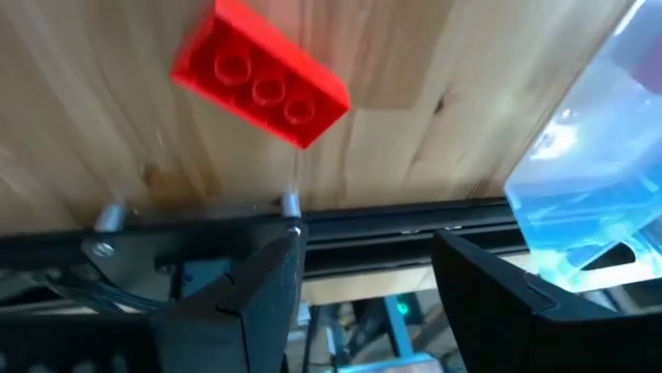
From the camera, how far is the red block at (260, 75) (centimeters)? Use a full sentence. The red block at (260, 75) sits 12.4 cm from the camera.
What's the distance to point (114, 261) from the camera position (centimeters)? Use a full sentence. From the viewpoint of this photo, point (114, 261) is 19.6 cm away.
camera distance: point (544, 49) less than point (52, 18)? nope
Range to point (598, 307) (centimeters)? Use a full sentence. The distance between the lens and point (598, 307) is 6.1 cm.
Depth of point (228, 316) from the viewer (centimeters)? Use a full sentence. The image puts point (228, 316) at a depth of 5.7 cm.
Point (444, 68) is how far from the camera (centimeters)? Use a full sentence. The range from the camera to point (444, 68) is 17.0 cm.
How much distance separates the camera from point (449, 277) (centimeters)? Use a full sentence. The camera sees point (449, 277) at a depth of 9.1 cm.
